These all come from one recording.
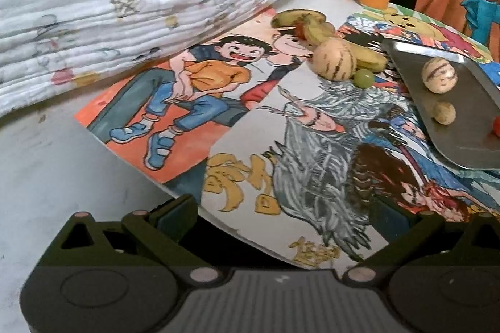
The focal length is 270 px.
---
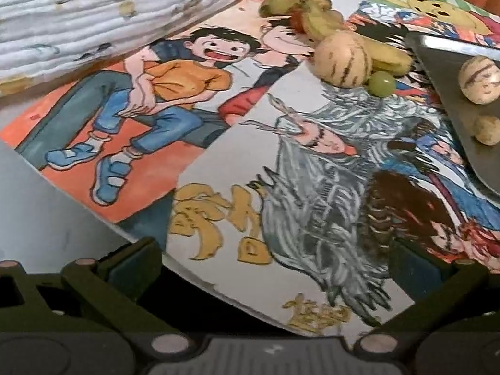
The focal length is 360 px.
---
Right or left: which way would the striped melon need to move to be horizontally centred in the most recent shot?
Left.
